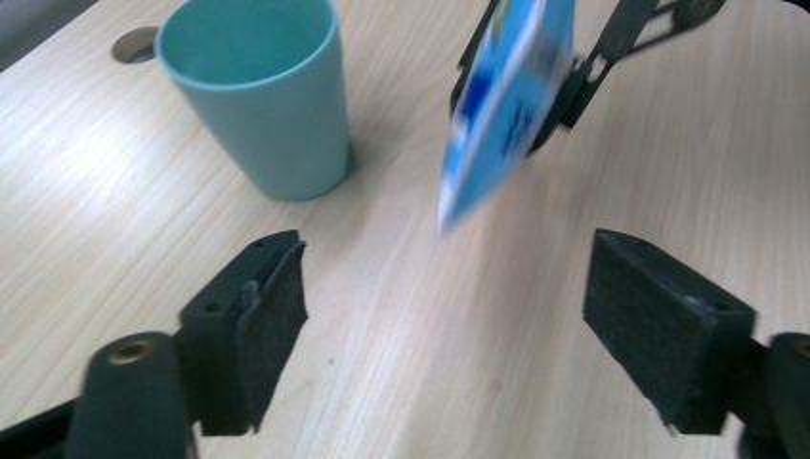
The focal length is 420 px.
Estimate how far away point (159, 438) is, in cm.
5.0
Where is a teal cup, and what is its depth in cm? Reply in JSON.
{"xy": [249, 52], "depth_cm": 24.6}
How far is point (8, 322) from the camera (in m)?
0.24
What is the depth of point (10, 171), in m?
0.29
